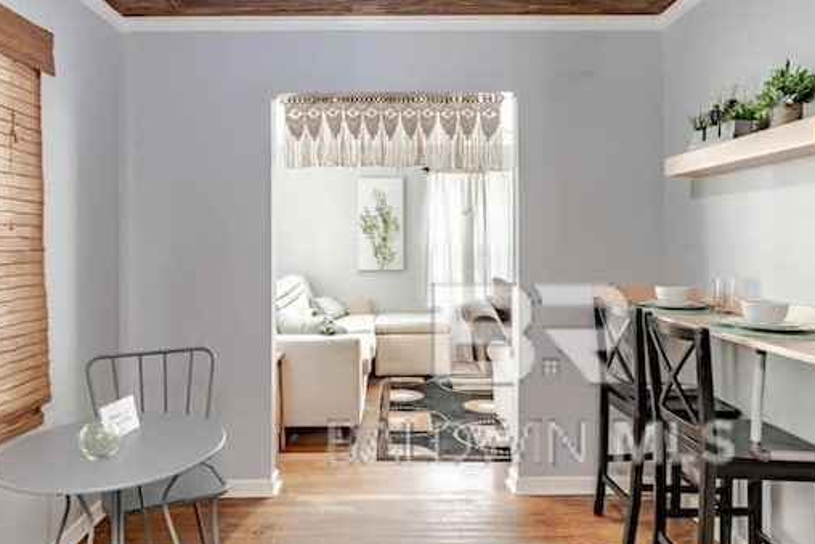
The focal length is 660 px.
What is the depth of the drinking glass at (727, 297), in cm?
276.2
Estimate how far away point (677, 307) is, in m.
2.781
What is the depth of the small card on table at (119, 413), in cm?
214.8
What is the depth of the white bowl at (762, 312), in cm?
214.3
